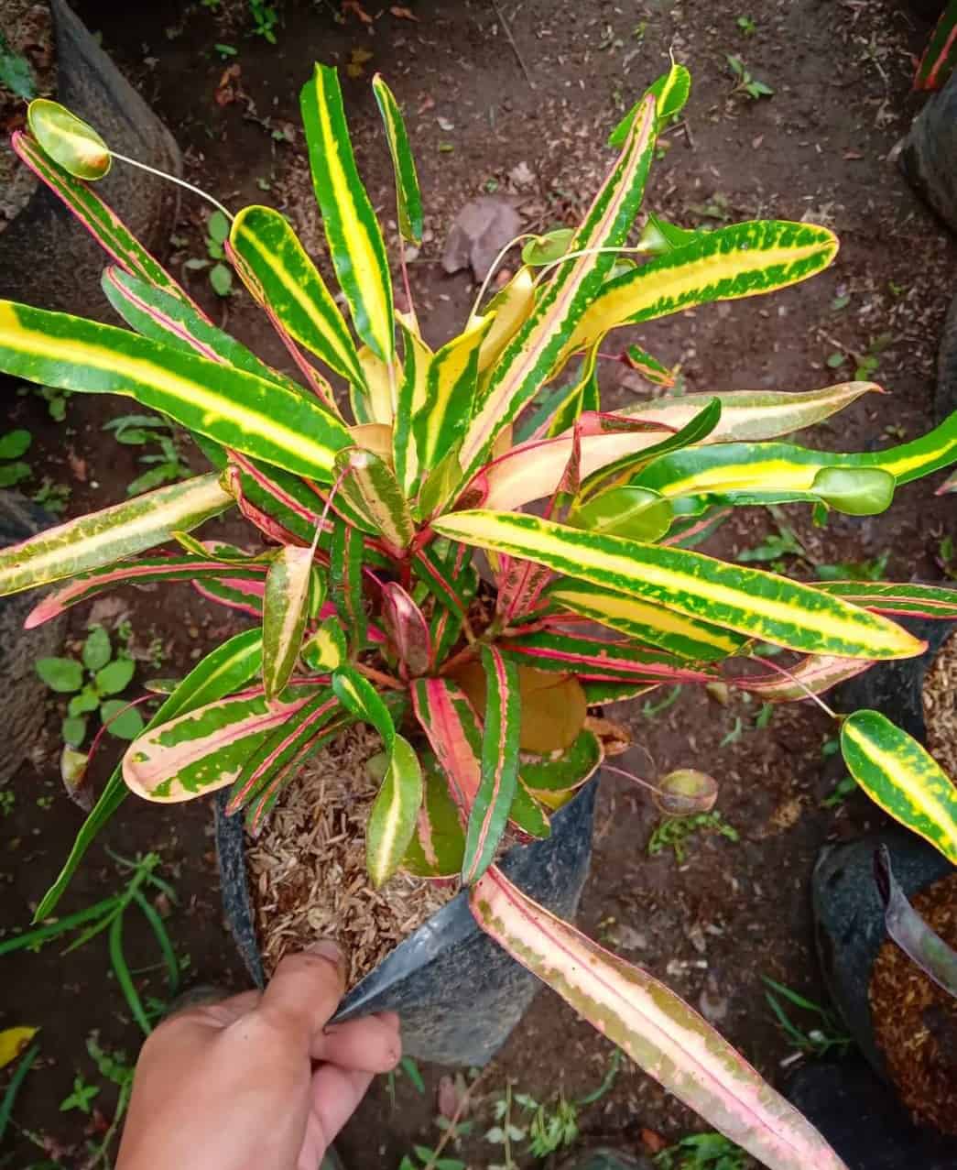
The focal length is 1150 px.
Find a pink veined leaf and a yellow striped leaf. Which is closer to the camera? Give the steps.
Pink veined leaf: pixel (131, 578), depth ≈ 42.5 cm
Yellow striped leaf: pixel (690, 584), depth ≈ 34.1 cm
Compare the depths: 34.1 < 42.5
Answer: yellow striped leaf
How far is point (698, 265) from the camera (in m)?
0.390
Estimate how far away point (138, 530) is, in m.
0.381
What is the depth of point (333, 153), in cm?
40.0
